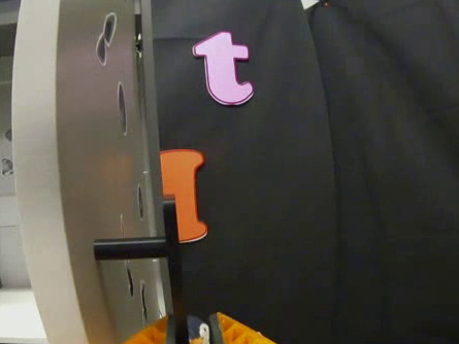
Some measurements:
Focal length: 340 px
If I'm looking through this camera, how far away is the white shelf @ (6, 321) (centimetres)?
Roughly 42.2 cm from the viewpoint.
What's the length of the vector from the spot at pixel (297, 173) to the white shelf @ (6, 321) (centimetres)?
It comes to 89.7 cm.
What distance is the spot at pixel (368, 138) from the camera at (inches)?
The camera is 38.3 in from the spot at pixel (368, 138).
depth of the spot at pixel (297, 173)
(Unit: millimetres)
That's 1043 mm.
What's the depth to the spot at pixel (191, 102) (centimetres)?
The spot at pixel (191, 102) sits about 96.0 cm away.
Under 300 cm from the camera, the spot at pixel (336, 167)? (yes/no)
Yes
